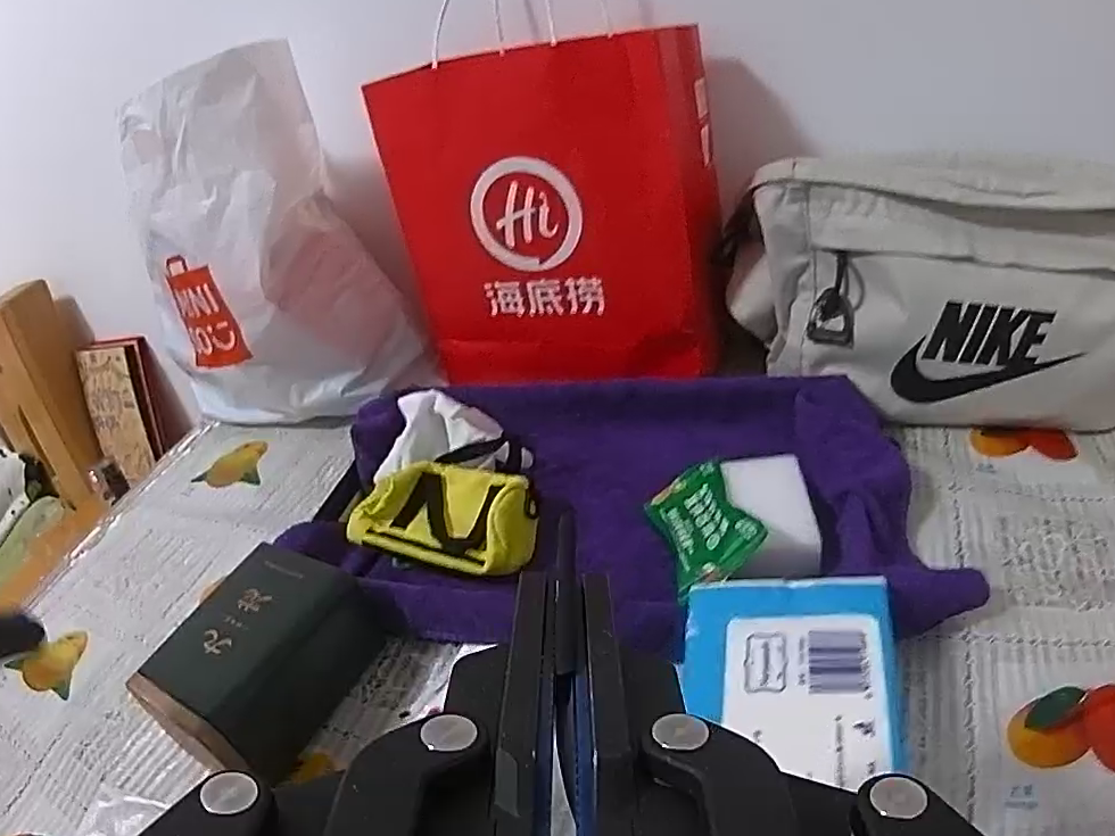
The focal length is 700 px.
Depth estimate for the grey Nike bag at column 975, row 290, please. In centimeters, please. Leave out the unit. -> 39.6
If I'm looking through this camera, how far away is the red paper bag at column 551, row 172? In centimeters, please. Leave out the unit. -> 46.4
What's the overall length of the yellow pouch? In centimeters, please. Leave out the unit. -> 11.1
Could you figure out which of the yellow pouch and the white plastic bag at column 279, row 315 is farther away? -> white plastic bag
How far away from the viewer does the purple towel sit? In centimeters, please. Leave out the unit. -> 49.7
